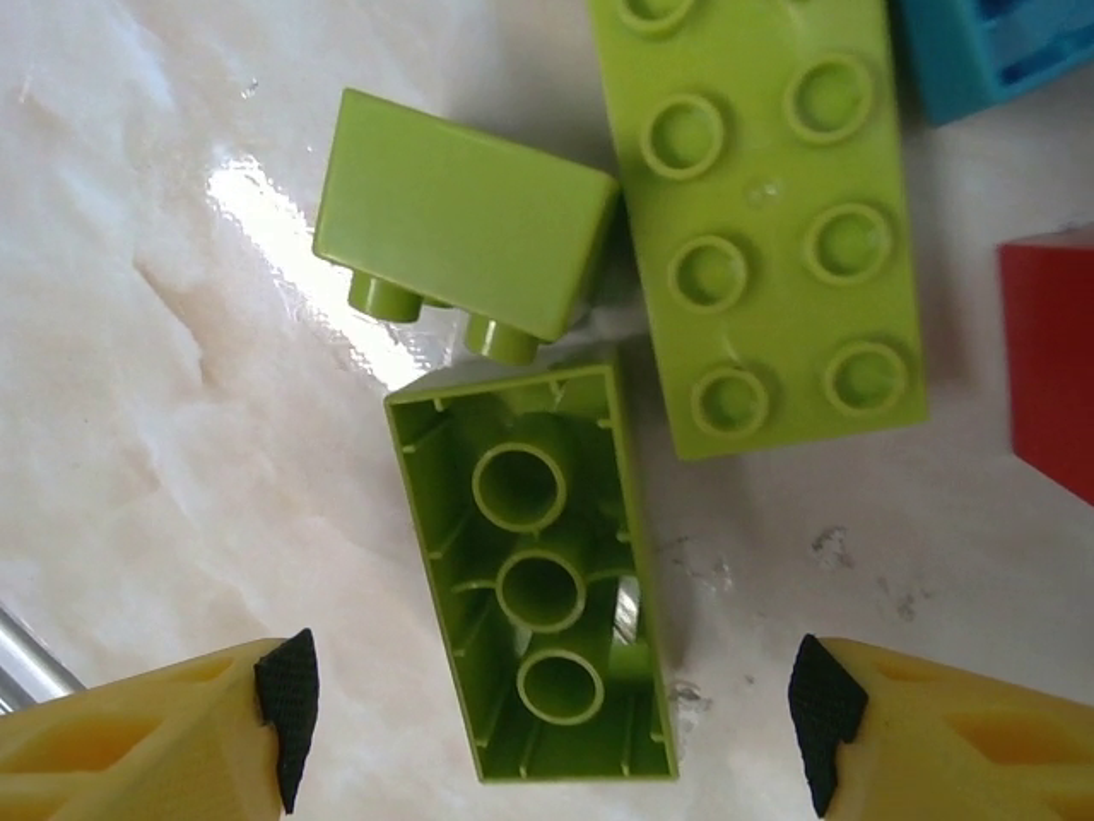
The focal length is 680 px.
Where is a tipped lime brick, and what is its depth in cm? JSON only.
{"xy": [465, 231], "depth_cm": 7.5}
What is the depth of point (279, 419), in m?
0.121
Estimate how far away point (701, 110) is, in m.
0.077
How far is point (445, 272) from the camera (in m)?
0.077
